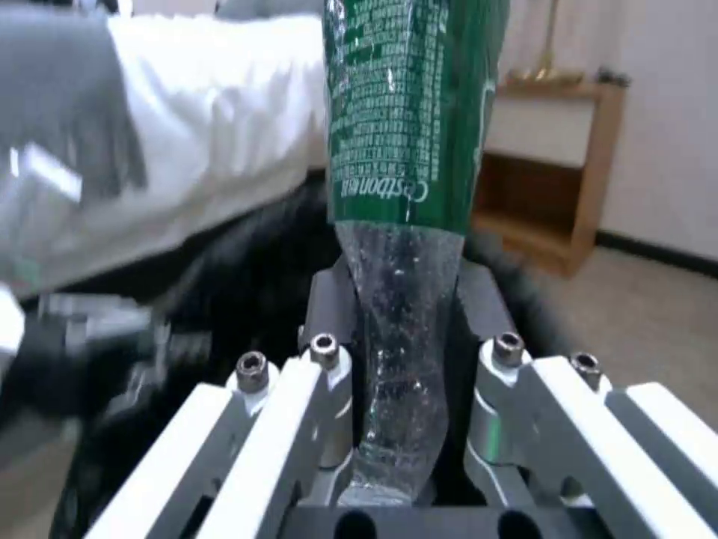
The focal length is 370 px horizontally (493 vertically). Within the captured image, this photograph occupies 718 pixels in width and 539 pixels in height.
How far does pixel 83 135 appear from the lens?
51.3 centimetres

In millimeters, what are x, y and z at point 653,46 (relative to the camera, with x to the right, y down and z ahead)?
(939, -538, 1165)

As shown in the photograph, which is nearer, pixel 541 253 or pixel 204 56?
pixel 204 56

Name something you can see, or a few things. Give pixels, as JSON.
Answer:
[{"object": "bottle", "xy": [407, 188]}]

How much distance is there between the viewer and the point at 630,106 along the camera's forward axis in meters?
1.23

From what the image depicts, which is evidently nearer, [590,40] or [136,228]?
[136,228]

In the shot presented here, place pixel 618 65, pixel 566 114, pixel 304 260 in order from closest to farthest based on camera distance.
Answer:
1. pixel 304 260
2. pixel 566 114
3. pixel 618 65

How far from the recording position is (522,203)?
1.50m

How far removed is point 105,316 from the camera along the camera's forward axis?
0.19 m

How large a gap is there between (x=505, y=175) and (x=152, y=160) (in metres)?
1.34

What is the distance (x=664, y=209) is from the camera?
1.23 m

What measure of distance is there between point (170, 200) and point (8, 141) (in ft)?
0.66

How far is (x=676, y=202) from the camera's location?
1199 millimetres

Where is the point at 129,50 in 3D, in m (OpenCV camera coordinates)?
(-0.350, -0.250, 0.550)

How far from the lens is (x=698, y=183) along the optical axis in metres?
1.16

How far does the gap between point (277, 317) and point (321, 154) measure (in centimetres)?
63.5

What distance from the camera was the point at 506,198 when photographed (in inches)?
60.56

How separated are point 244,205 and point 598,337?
908mm
